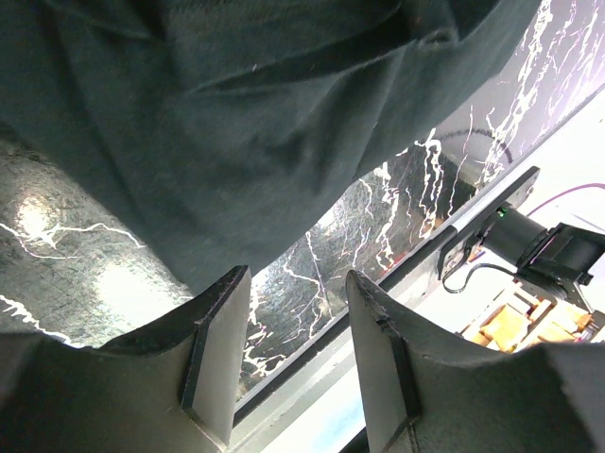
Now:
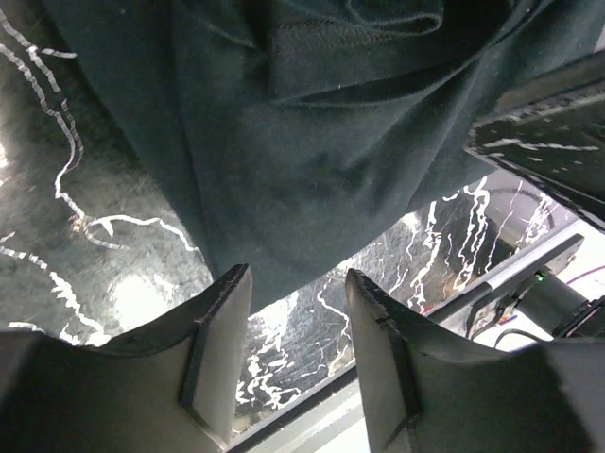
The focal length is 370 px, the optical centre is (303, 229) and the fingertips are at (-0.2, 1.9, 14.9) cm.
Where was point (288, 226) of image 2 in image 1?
[233, 213]
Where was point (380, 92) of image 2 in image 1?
[302, 70]
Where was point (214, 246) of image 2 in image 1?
[160, 244]
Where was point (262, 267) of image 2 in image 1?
[216, 258]
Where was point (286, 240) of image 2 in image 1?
[235, 226]
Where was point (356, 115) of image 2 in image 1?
[280, 94]
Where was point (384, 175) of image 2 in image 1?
[323, 147]
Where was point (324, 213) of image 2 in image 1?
[267, 194]
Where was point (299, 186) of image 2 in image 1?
[234, 172]
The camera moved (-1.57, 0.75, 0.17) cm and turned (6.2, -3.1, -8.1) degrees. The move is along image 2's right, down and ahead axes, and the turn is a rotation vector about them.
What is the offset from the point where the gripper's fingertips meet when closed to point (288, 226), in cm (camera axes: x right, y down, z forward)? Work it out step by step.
Same point in image 1: (233, 213)
Lens distortion: small
Corrected for the turn = (233, 213) rotated by (-6.2, 3.1, 8.1) degrees = (254, 245)
Shift in x = 254 - 288 = -34 px
Pixels from centre = 254 - 303 = -49 px
Depth = (focal length * move right - pixels from centre * move ahead) / shift = (370 * (-1.57) - (-49) * 0.17) / (-34) = (-580.9 - (-8.33)) / (-34) = -572.57 / (-34) = 16.8 cm
Right of the camera = (x - centre x) * depth / focal length = (288 - 303) * 16.8 / 370 = -0.7 cm
Down from the camera = (y - centre y) * depth / focal length = (226 - 229) * 16.8 / 370 = -0.1 cm
From the fingertips = (right, down, depth) - fingertips = (-0.7, -0.1, 16.8) - (-0.2, 1.9, 14.9) = (-0.5, -2.0, 1.9) cm
Between the fingers? no
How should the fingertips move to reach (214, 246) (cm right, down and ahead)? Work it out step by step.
Same point in image 1: (160, 244)
Lens distortion: small
Corrected for the turn = (160, 244) rotated by (-6.2, 3.1, 8.1) degrees = (178, 265)
Shift in x = 178 - 214 = -36 px
Pixels from centre = 178 - 303 = -125 px
Depth = (focal length * move right - pixels from centre * move ahead) / shift = (370 * (-1.57) - (-125) * 0.17) / (-36) = (-580.9 - (-21.25)) / (-36) = -559.65 / (-36) = 15.5 cm
Right of the camera = (x - centre x) * depth / focal length = (214 - 303) * 15.5 / 370 = -3.7 cm
Down from the camera = (y - centre y) * depth / focal length = (246 - 229) * 15.5 / 370 = 0.7 cm
From the fingertips = (right, down, depth) - fingertips = (-3.7, 0.7, 15.5) - (-0.2, 1.9, 14.9) = (-3.5, -1.2, 0.6) cm
Between the fingers? maybe
